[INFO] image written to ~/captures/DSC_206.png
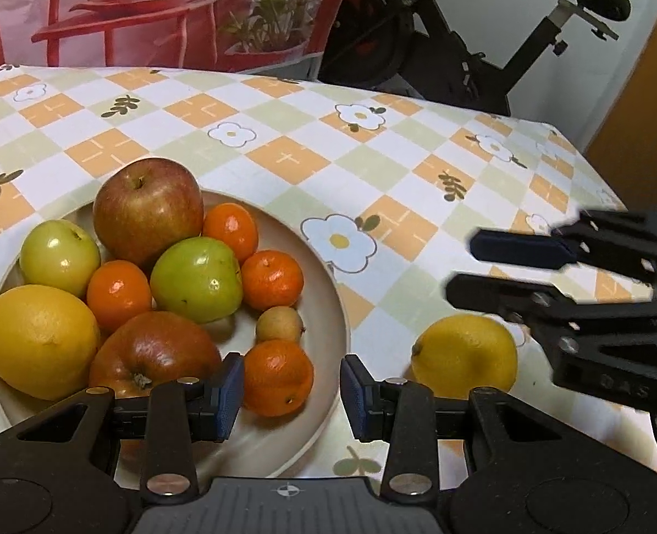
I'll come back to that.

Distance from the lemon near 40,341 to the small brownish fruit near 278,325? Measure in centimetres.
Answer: 11.5
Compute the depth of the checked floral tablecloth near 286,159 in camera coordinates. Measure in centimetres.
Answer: 34.7
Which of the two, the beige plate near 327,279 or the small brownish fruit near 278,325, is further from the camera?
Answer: beige plate
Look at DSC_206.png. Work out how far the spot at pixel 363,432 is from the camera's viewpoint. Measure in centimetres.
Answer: 10.9
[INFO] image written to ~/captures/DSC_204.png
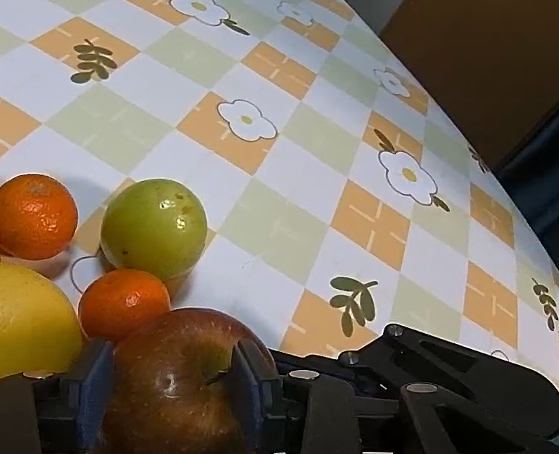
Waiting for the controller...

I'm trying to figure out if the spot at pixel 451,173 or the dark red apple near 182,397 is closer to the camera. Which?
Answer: dark red apple near 182,397
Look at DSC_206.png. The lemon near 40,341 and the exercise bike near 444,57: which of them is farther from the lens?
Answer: exercise bike
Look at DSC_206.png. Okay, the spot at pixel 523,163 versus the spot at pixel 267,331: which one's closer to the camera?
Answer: spot at pixel 267,331
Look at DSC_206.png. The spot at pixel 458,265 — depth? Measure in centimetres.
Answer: 31.6
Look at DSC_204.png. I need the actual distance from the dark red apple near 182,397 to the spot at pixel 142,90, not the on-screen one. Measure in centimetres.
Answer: 23.2
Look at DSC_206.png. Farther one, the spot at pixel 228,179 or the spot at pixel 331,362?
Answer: spot at pixel 228,179
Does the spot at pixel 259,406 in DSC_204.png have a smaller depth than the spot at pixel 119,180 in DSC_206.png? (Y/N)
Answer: Y
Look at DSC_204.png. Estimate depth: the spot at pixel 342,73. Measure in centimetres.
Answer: 47.9
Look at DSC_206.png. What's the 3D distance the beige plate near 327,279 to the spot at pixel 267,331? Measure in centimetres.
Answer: 5.0
